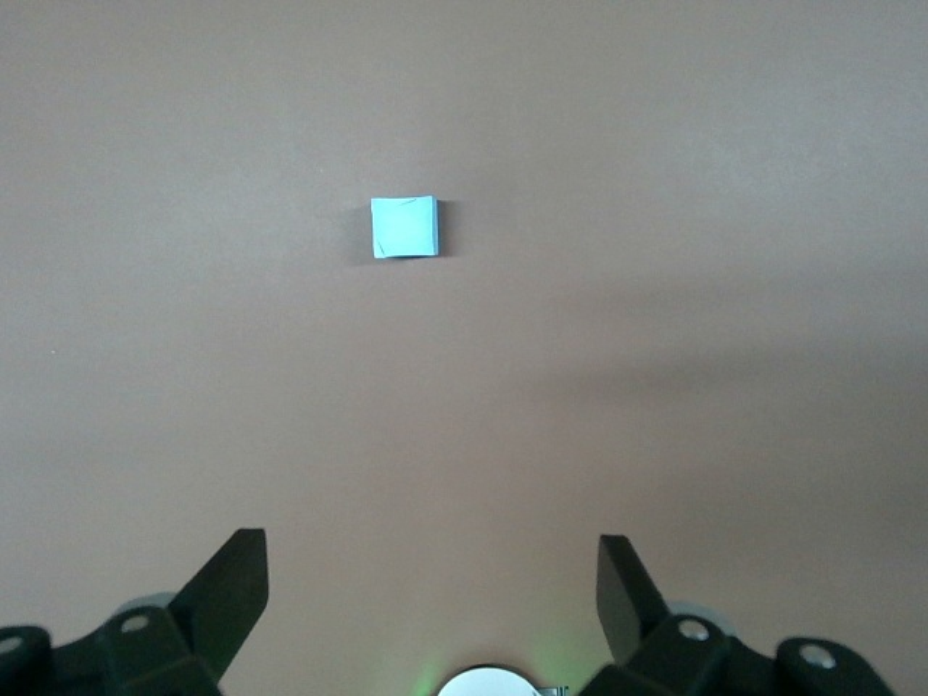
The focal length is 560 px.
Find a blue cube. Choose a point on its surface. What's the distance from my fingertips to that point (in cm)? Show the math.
Where the fingertips would meet: at (433, 566), depth: about 16.4 cm
Blue cube: at (402, 226), depth: about 56.4 cm
Ahead = object depth - fingertip depth = 56.4 - 16.4 = 40.0 cm
Right of the fingertips: about -5.6 cm
Down from the fingertips: about -19.0 cm
Straight-line distance = sqrt(ahead^2 + right^2 + down^2) = sqrt(40.0^2 + (-5.6)^2 + (-19.0)^2) = 44.6 cm
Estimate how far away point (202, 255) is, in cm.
62.8
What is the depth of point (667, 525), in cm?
67.9
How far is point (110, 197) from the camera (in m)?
0.617
